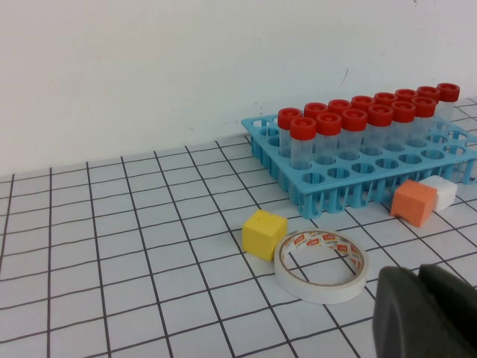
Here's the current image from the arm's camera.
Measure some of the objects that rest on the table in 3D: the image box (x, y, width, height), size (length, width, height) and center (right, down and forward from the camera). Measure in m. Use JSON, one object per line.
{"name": "white tape roll", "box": [274, 228, 94, 76], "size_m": [0.090, 0.089, 0.018], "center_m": [0.082, 0.086, 0.454]}

